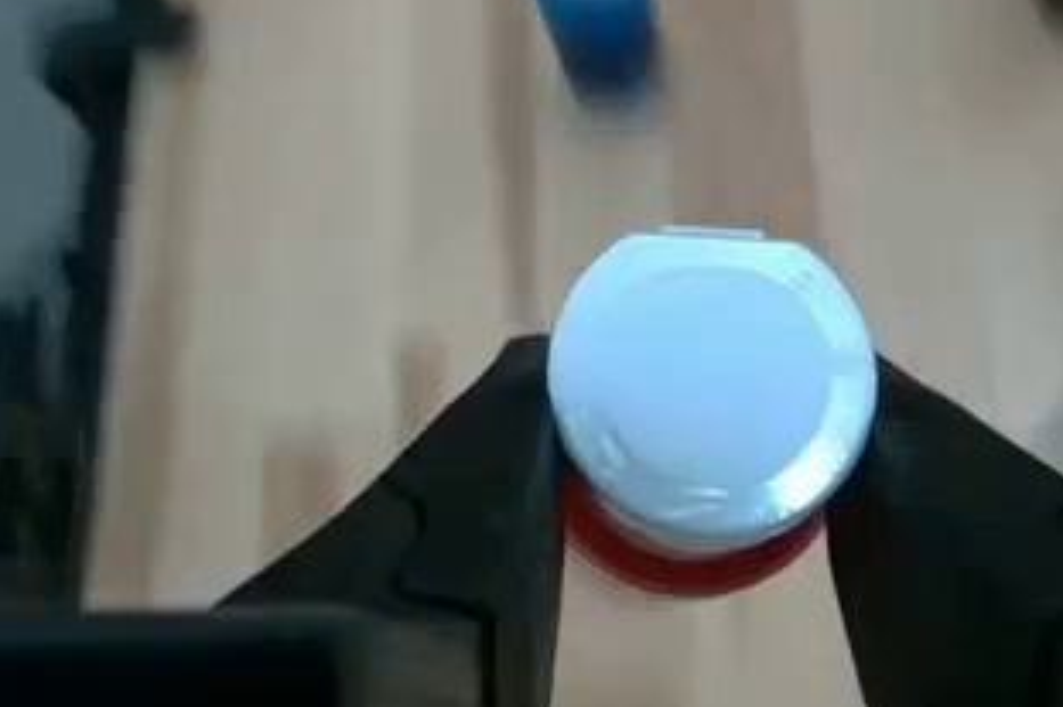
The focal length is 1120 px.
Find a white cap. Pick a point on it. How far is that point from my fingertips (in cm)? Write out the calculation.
Where the fingertips would meet: at (703, 393), depth ≈ 10.9 cm
White cap: at (709, 363), depth ≈ 9.2 cm
Ahead = object depth - fingertip depth = 9.2 - 10.9 = -1.7 cm
Right of the fingertips ≈ -0.1 cm
Down from the fingertips ≈ -0.5 cm
Distance = sqrt(ahead^2 + right^2 + down^2) = sqrt((-1.7)^2 + (-0.1)^2 + (-0.5)^2) = 1.8 cm
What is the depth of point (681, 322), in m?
0.09
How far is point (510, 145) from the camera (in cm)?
37.1
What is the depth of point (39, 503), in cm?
31.9
